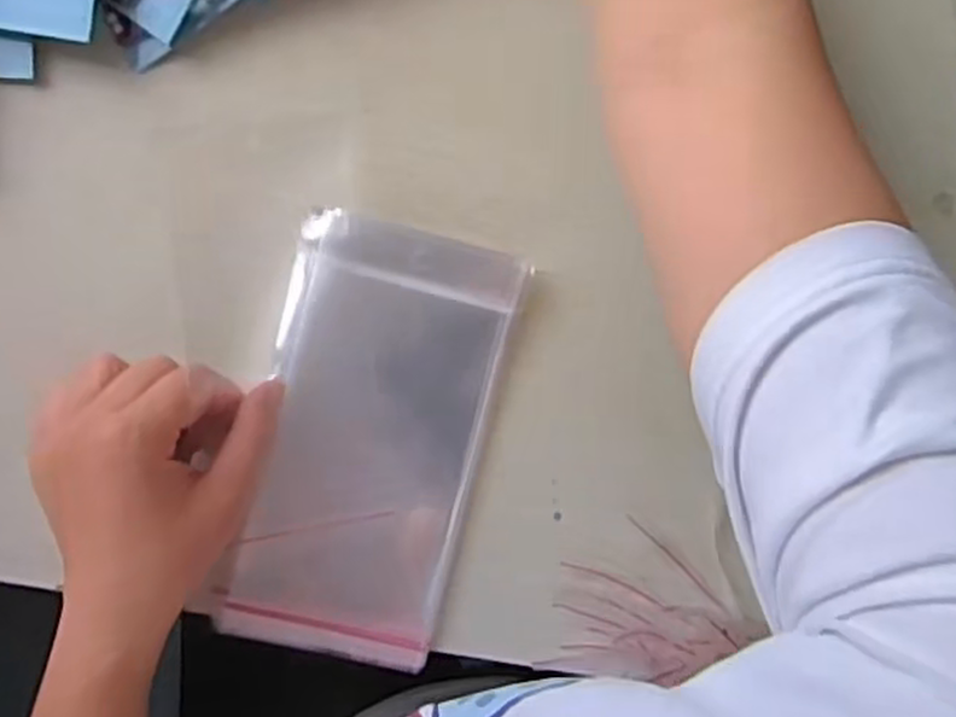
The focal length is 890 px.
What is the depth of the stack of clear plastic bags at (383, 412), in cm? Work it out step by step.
Edges: (420, 229), (308, 650)
Actual span: about 20.1 cm
Apparent span = sqrt((420 - 308)^2 + (650 - 229)^2) = 436 px
Distance = focal length * actual span / apparent span = 890 * 20.1 / 436 = 41.0 cm
